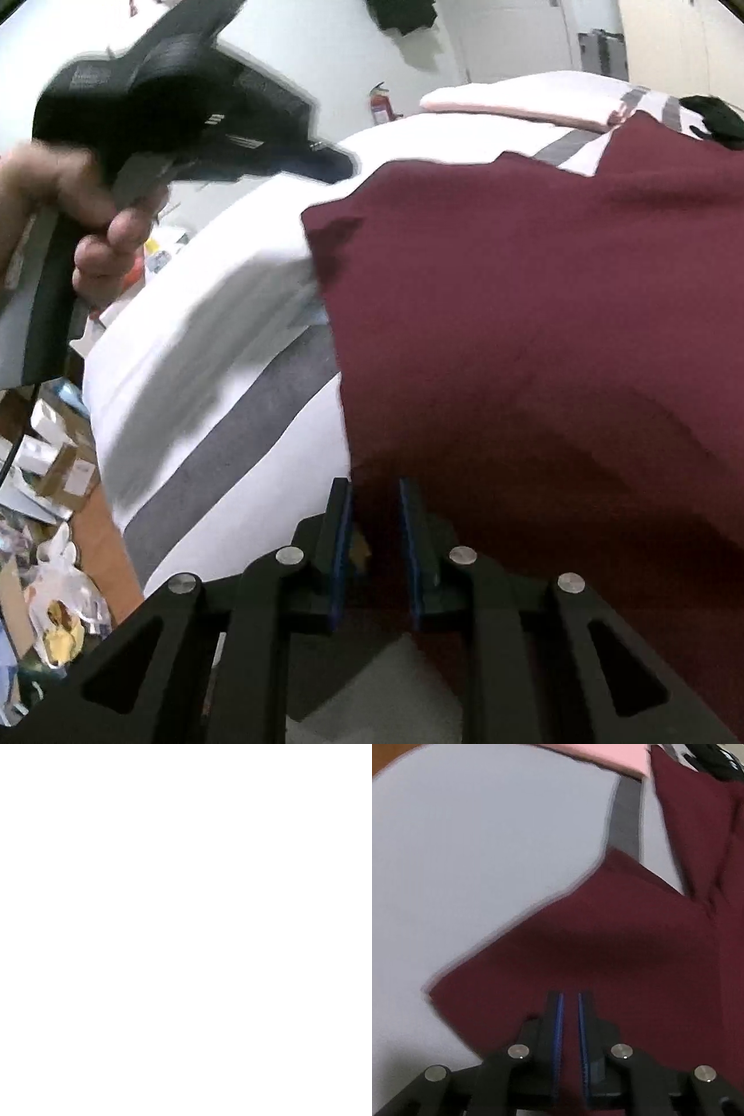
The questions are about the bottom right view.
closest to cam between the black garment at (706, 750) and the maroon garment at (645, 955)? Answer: The maroon garment.
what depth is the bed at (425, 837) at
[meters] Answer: 0.215 m.
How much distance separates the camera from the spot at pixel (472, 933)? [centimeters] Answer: 18.5 cm.
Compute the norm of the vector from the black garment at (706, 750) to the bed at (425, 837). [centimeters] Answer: 70.8 cm.
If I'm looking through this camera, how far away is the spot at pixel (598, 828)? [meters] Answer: 0.274 m.
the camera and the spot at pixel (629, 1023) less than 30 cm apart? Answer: Yes.
